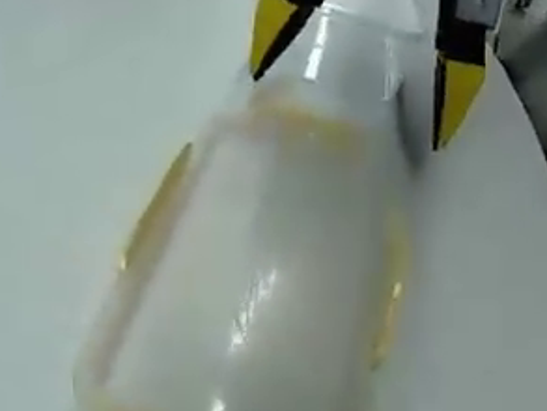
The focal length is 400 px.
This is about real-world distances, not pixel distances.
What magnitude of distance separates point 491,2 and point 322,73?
5.54 inches

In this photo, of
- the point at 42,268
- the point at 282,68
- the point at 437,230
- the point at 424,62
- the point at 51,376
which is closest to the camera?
the point at 51,376

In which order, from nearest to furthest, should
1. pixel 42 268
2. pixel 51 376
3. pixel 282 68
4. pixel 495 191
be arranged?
1. pixel 51 376
2. pixel 42 268
3. pixel 495 191
4. pixel 282 68

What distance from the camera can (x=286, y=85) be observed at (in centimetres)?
26.0

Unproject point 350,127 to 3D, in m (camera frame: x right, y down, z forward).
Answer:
(0.048, -0.049, 0.241)

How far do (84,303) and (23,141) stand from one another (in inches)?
4.81

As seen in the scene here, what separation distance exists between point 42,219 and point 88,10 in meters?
0.255

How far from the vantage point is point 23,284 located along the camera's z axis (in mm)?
149

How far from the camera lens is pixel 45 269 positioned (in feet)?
0.510

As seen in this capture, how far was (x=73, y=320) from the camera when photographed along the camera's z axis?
14.3 cm

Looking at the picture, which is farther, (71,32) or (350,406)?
(71,32)

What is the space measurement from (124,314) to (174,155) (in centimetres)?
9.1

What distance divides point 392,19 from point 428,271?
0.306 m

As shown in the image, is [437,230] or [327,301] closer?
[327,301]

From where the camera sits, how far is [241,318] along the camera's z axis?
0.155 metres

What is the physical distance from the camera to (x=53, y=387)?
0.410ft

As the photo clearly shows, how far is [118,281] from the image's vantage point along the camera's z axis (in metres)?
0.158

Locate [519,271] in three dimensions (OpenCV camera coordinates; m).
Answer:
(0.146, 0.030, 0.198)

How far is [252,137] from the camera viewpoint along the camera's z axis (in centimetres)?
22.2

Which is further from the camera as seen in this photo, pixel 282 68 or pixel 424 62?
pixel 424 62

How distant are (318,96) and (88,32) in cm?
19.9

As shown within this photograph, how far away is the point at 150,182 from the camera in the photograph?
19.3 cm

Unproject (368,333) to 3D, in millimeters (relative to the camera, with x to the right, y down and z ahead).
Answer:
(42, 53, 160)
